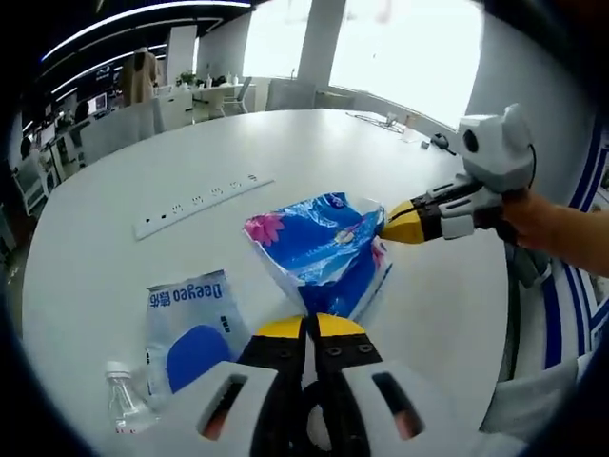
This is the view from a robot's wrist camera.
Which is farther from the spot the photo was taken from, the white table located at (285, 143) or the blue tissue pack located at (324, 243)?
Of the white table located at (285, 143) and the blue tissue pack located at (324, 243), the one with the larger depth is the white table.
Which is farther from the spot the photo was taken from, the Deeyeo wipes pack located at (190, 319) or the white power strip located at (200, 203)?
Of the Deeyeo wipes pack located at (190, 319) and the white power strip located at (200, 203), the one with the larger depth is the white power strip.
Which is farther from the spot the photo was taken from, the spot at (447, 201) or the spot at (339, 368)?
Of the spot at (447, 201) and the spot at (339, 368), the one with the larger depth is the spot at (447, 201).
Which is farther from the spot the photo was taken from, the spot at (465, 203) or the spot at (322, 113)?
Of the spot at (465, 203) and the spot at (322, 113), the one with the larger depth is the spot at (322, 113).
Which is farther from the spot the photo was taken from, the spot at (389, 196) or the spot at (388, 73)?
Of the spot at (389, 196) and the spot at (388, 73), the one with the larger depth is the spot at (388, 73).
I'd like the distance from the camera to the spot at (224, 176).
As far as I can tell, the spot at (224, 176) is 390 mm from the camera.
